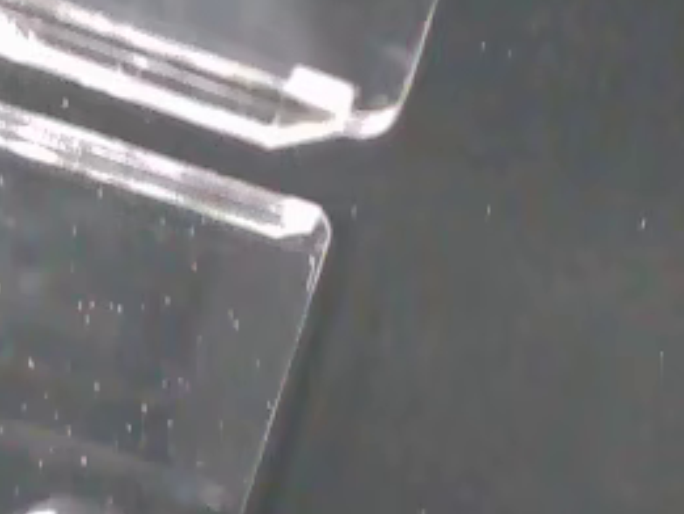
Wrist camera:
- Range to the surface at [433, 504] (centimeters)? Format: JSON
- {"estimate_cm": 34}
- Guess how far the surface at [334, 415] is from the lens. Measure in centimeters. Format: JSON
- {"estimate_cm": 34}
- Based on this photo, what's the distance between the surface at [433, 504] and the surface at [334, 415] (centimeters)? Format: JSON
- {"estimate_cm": 3}
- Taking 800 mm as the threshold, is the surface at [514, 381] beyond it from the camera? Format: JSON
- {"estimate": false}
